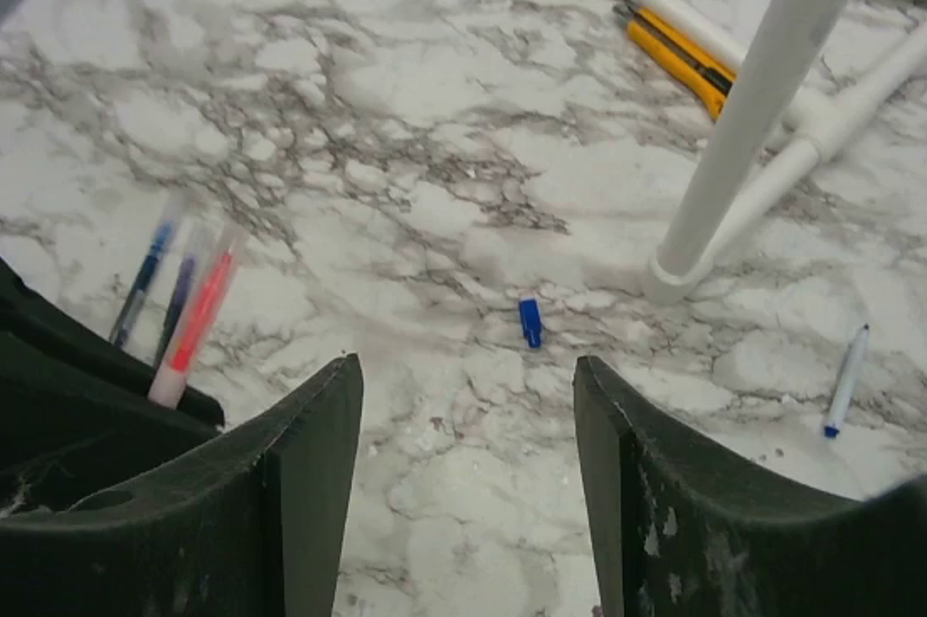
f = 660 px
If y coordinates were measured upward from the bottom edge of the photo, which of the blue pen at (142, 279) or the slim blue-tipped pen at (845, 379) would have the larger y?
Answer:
the blue pen
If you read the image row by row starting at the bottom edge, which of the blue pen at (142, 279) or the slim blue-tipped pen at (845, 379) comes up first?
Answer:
the slim blue-tipped pen
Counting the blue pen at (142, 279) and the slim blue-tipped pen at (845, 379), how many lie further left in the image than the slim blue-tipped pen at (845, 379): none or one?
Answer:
one
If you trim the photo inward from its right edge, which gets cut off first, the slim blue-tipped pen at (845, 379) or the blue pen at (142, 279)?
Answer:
the slim blue-tipped pen
